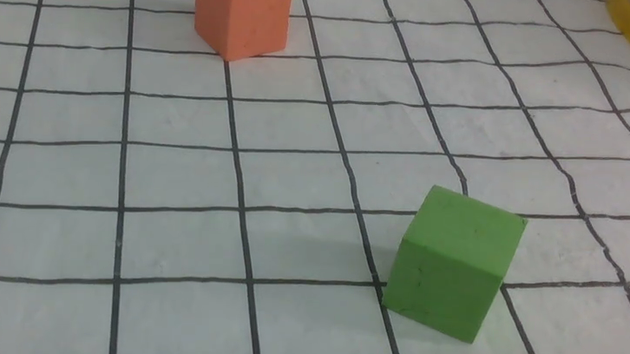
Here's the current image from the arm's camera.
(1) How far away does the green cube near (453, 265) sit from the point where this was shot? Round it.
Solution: 28 centimetres
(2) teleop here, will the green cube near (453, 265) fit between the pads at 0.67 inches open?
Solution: No
